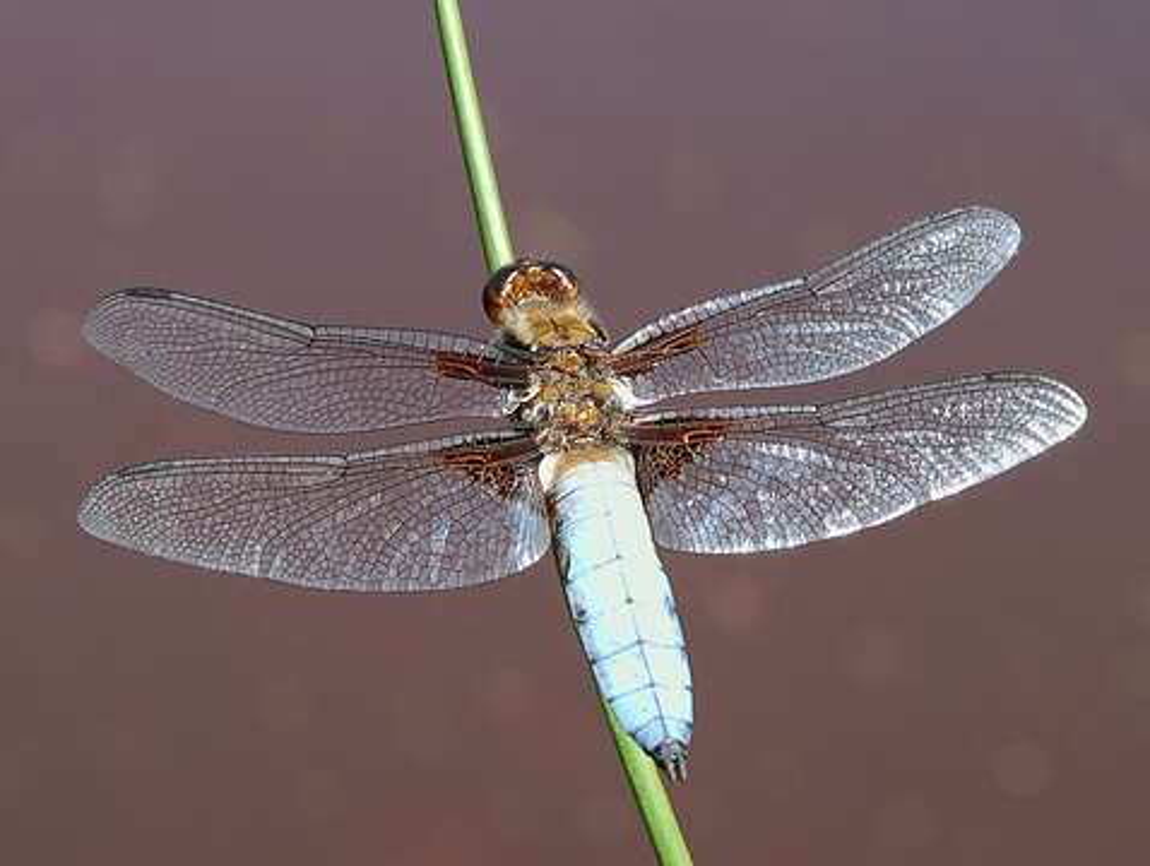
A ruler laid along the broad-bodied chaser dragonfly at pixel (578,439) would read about 7 centimeters.
